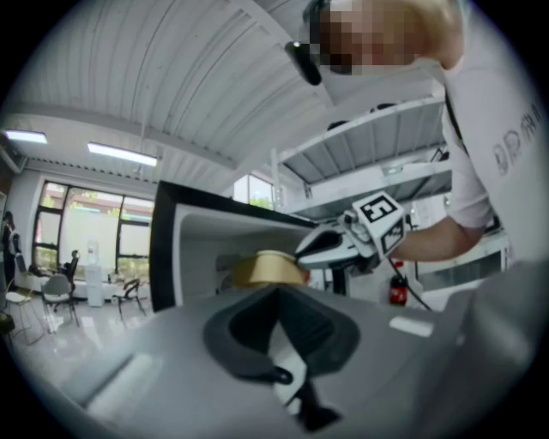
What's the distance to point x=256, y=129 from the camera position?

6 ft.

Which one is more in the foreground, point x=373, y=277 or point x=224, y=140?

Point x=373, y=277.

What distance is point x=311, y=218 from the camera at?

4 ft.

